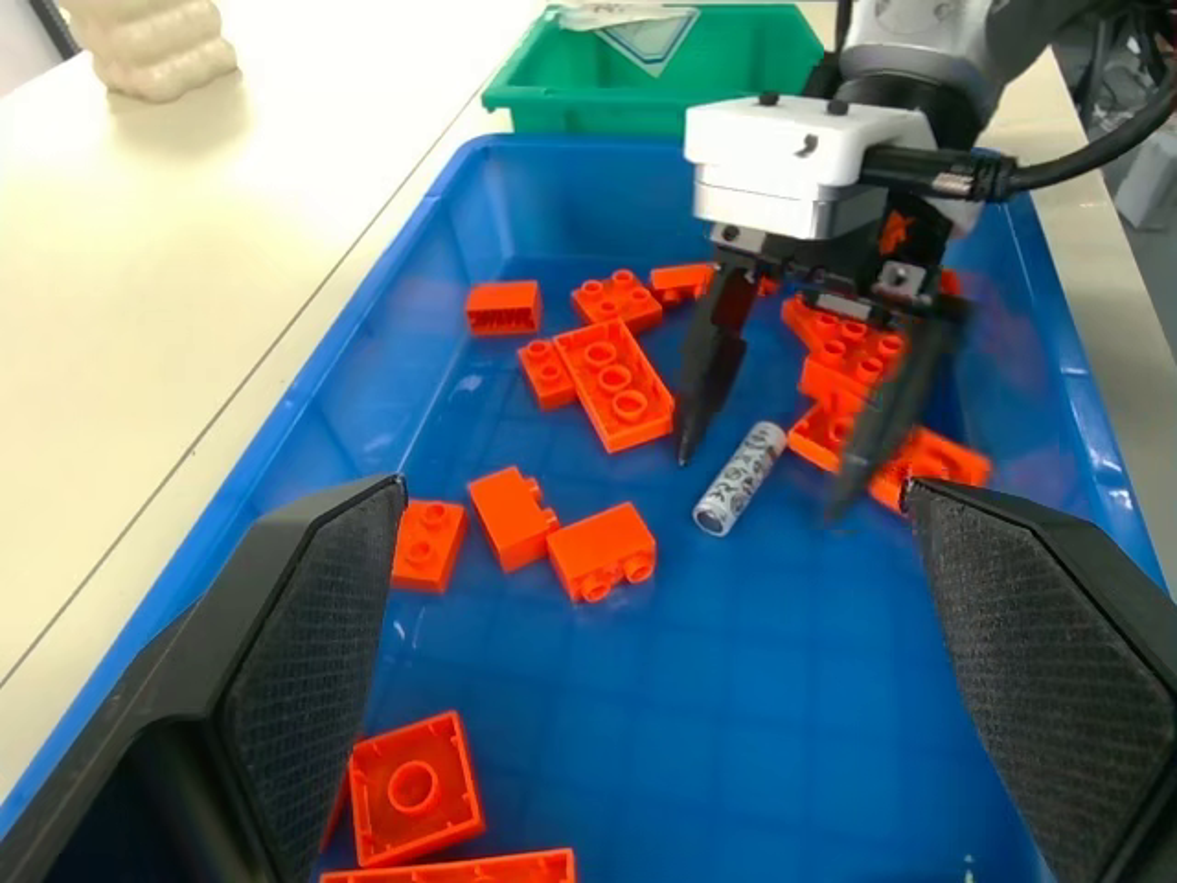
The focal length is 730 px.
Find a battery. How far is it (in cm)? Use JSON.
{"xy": [740, 477], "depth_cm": 23.3}
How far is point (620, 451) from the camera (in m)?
0.260
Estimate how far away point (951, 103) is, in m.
0.211
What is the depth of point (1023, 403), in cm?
21.4
